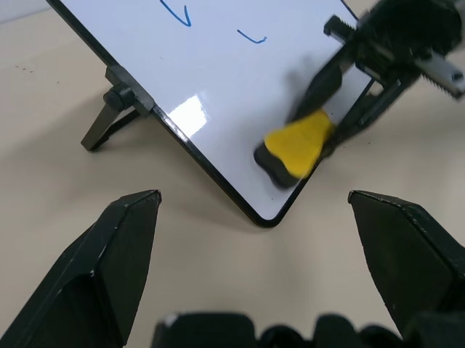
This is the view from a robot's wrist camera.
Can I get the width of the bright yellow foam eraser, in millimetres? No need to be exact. Edge to edge, the bright yellow foam eraser spans 30 millimetres.
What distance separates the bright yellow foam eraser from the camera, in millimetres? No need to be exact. Seen from the camera, the bright yellow foam eraser lies at a depth of 184 millimetres.
